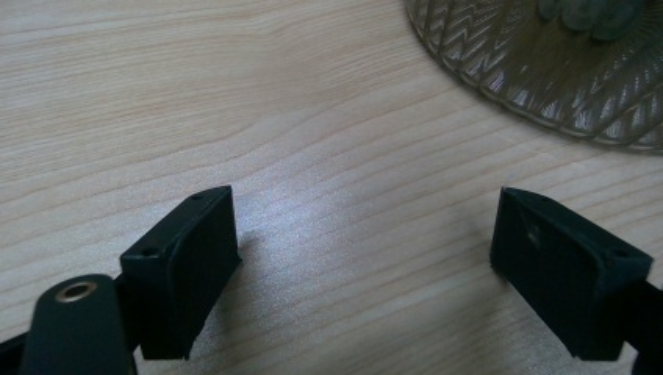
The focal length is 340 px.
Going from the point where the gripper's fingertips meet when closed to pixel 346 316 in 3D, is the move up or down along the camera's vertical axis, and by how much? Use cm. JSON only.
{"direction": "down", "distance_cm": 3.4}

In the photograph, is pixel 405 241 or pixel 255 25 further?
pixel 255 25

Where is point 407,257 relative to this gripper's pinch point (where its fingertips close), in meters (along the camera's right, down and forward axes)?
(0.016, 0.016, 0.003)

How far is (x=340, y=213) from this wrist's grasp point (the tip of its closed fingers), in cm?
1.2

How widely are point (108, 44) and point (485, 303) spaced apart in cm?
19.4

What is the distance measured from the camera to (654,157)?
137mm

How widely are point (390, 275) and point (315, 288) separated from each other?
2.5 centimetres

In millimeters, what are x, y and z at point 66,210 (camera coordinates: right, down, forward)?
(-95, 8, 121)

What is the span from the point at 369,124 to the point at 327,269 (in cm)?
6.3

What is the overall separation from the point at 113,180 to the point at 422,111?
0.13 meters

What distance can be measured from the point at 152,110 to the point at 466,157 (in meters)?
0.13

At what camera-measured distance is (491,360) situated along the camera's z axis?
10.3 cm

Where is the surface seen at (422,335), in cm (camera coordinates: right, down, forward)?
(2.9, 4.6, 10.6)

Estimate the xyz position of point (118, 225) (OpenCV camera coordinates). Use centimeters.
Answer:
(-7.5, 1.3, 11.9)

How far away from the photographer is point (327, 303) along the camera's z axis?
110mm

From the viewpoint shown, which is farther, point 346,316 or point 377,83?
point 377,83

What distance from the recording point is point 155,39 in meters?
0.16

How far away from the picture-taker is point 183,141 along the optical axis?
0.14m

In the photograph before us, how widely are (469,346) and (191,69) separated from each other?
0.510ft

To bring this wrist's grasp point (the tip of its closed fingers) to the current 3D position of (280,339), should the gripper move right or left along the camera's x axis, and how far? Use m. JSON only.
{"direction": "left", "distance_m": 0.025}

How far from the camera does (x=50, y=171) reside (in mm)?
128

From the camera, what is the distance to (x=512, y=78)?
14.2cm

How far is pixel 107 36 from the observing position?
0.528ft

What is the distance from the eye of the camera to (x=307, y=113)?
143 mm
